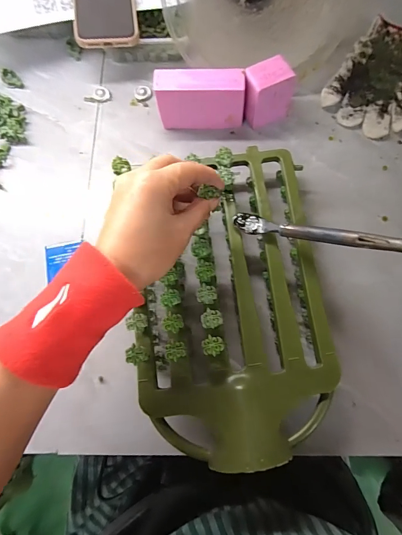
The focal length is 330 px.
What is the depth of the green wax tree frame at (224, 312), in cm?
35.5
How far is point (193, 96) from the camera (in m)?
0.401
